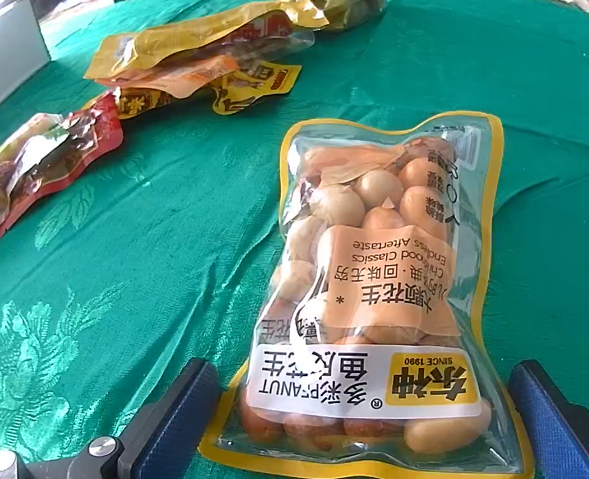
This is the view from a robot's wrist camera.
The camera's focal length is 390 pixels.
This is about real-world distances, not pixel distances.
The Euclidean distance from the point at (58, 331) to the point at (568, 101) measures 12 in.
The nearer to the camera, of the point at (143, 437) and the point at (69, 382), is the point at (143, 437).
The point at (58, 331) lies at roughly 5 in from the camera.
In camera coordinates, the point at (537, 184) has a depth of 6 in.
